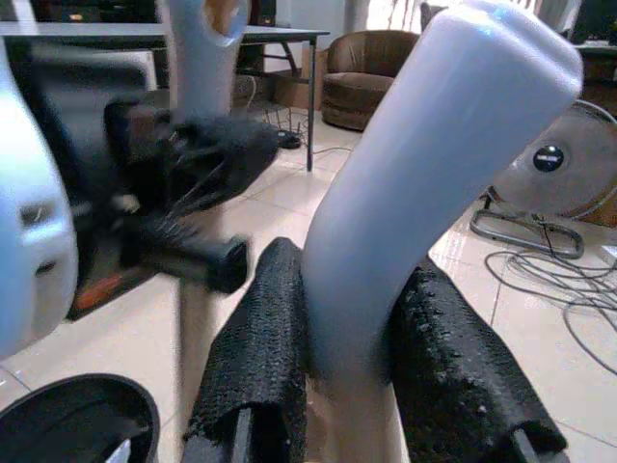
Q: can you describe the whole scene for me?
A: it's an indoor room with a shiny pale tiled floor, seen from close behind a pair of black textured gripper fingers around a pale bent handle. another black and white robot arm is on the left, next to a second pale handle with a hole near its top, and there's a black bin in the lower left corner. in the background there's a table, a brown armchair, and a floor fan with loose cable on the floor near it.
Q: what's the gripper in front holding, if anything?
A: it's holding a smooth, pale grey-white handle with a bend in it.
Q: Need depth of the surface at (351,234) from the camera. (Unit: centimetres)
A: roughly 7.0 centimetres
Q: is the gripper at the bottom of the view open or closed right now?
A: it's closed as far as it can go around what's between its fingers.
Q: How far is the spot at (434,184) from where the picture was taken in centimetres?
A: roughly 6.4 centimetres
Q: Please identify which of the surface at (530,25) and the surface at (598,365) is nearest the camera.
A: the surface at (530,25)
Q: Find the distance between the surface at (440,317) and the camera. (Unit: centimetres)
A: roughly 6.4 centimetres
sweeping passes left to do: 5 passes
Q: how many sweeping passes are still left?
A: there are 5 passes left.
